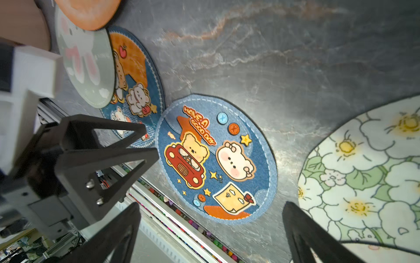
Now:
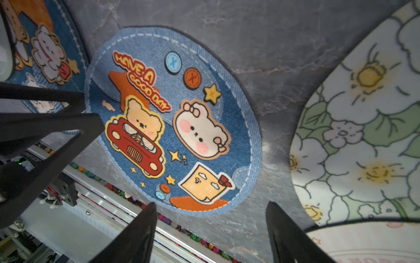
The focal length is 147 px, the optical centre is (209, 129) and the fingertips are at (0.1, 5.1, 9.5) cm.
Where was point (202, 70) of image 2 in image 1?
[240, 125]
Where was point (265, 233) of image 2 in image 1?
[278, 245]
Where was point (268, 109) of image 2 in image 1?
[283, 155]
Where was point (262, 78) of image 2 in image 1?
[280, 136]
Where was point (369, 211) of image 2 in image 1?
[356, 235]
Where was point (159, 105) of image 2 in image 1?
[208, 141]
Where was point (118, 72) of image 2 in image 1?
[184, 117]
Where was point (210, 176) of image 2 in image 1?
[238, 193]
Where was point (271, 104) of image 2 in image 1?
[285, 152]
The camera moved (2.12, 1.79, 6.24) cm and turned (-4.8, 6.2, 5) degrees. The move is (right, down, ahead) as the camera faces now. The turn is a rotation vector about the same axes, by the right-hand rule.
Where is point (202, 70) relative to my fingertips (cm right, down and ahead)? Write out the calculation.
In image 1: (240, 125)
Lens distortion: small, but non-square pixels can throw off triangulation
Depth by eye ≈ 10.2 cm
Right of the camera ≈ -0.5 cm
Down from the camera ≈ -3.8 cm
From the fingertips = (right, down, depth) - fingertips = (-0.5, -3.8, 10.2) - (0.1, 5.1, 9.5) = (-0.6, -8.9, 0.7) cm
Between the fingers? no
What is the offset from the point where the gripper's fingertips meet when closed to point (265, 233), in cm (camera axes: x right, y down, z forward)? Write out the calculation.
In image 1: (278, 245)
Lens distortion: small, but non-square pixels can throw off triangulation
Depth by eye ≈ 14.6 cm
Right of the camera ≈ 5.6 cm
Down from the camera ≈ 9.7 cm
From the fingertips = (right, down, depth) - fingertips = (5.6, 9.7, 14.6) - (0.1, 5.1, 9.5) = (5.5, 4.6, 5.1) cm
Between the fingers? no
